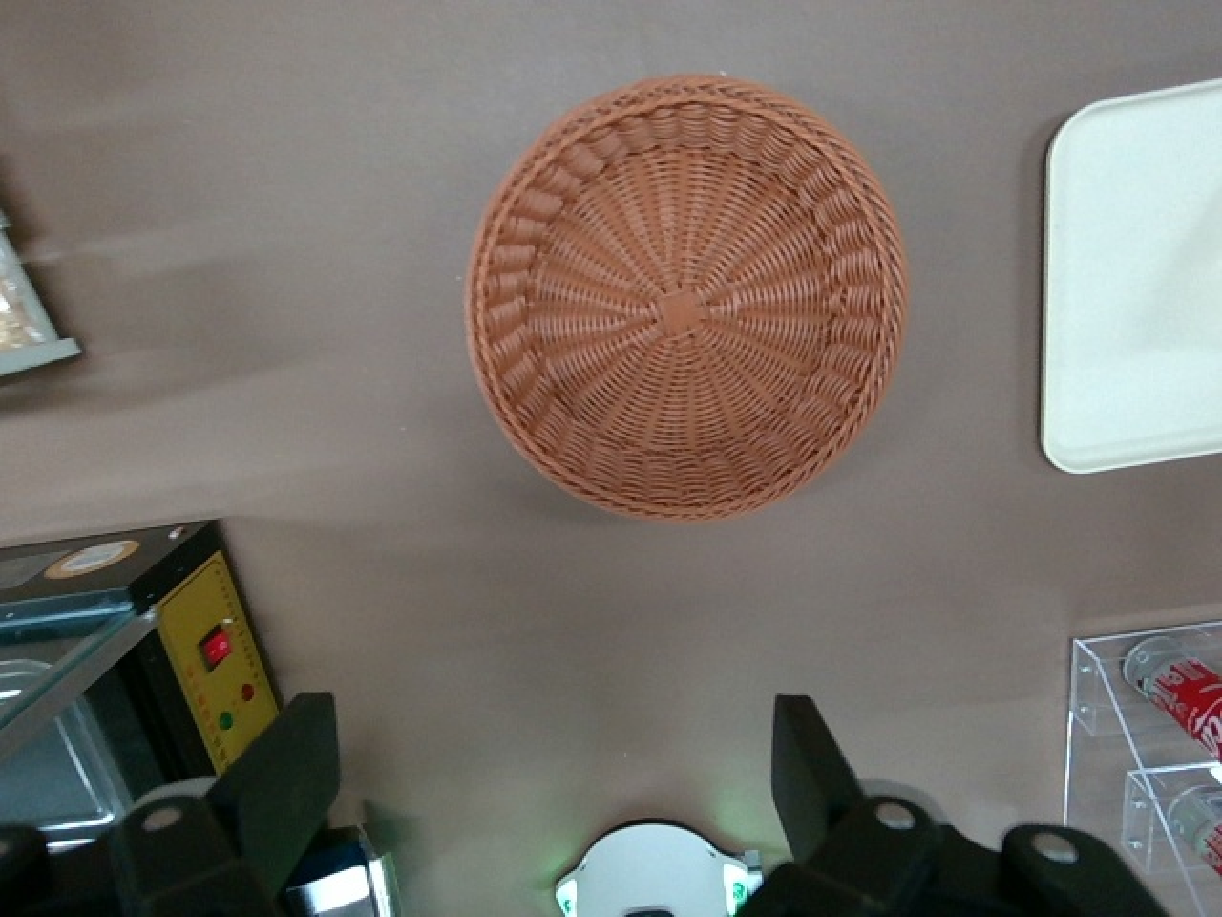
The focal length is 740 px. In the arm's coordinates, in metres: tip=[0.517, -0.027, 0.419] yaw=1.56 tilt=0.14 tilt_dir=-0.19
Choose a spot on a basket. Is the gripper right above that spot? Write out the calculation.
Basket: pixel (688, 297)
Where the gripper would land: (610, 375)
Error right in the image ~ 0.056 m
Error up in the image ~ 0.057 m
Image right, in the arm's axes = (cos(yaw), sin(yaw)) = (cos(1.56), sin(1.56)) = (0.011, 1.000)
Image up, in the arm's axes = (-sin(yaw), cos(yaw)) = (-1.000, 0.011)
Move = error right * image right + error up * image up = 0.056 * (0.011, 1.000) + 0.057 * (-1.000, 0.011) = (-0.056, 0.057) m
Goal = tip + move = (0.517, -0.027) + (-0.056, 0.057) = (0.461, 0.030) m
Distance to move = sqrt((-0.056)**2 + 0.057**2) = 0.080 m
Lined up (within 0.02 m)? 0.080 >= 0.02, so no
